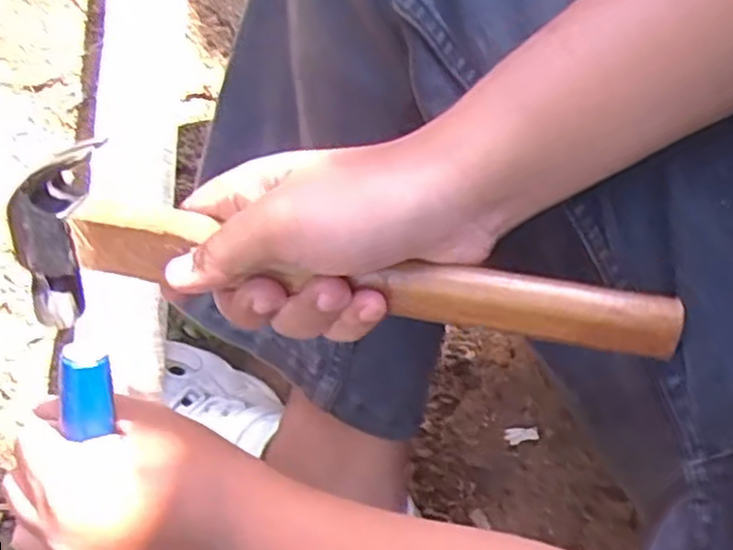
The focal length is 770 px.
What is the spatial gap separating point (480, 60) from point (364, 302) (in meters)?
0.124

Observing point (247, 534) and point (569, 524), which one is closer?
point (247, 534)

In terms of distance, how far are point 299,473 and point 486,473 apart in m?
0.145

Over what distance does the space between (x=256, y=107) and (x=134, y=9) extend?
0.720 feet

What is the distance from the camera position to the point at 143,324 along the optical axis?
494mm

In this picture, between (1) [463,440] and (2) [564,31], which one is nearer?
(2) [564,31]

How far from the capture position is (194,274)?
0.306 metres

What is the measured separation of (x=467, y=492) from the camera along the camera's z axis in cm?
54.8

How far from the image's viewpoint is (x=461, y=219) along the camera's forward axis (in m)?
0.290

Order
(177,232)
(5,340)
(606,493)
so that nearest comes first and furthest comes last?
(177,232), (606,493), (5,340)

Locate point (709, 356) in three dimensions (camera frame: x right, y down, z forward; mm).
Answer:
(134, 32, 302)

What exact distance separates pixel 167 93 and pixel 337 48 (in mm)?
262

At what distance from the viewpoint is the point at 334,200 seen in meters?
0.279

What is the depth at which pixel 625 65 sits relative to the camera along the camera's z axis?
28.1 centimetres

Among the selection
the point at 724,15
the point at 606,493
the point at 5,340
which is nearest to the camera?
the point at 724,15

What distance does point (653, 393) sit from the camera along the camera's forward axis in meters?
0.324

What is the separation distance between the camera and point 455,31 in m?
0.339

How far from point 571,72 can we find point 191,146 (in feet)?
1.243

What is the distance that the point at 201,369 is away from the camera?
55.2 centimetres

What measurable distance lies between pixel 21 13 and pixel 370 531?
1.620 feet

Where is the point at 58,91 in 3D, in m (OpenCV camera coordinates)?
(-0.232, -0.138, 0.575)

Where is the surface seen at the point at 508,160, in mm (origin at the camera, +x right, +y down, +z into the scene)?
(52, -42, 283)

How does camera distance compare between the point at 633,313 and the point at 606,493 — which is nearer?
the point at 633,313
